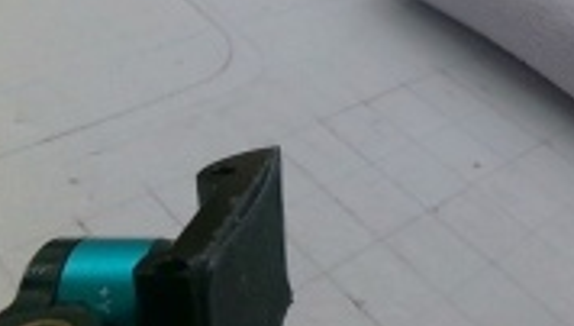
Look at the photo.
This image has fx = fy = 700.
What's the distance from my viewpoint to the surface at <401, 237>?
0.185 m
Determine whether the surface at <536, 198> is positioned at a distance of less than 0.1 m from the camera. True or false?
false
Find the distance between the surface at <307, 101> and the camera.
0.227 m
What's the depth of the surface at <475, 221> in this frame?
0.193 m
how far away is the surface at <388, 137> from the camera in this shot
0.218 m
Distance from the surface at <475, 221> to the surface at <298, 163>?
0.053 m
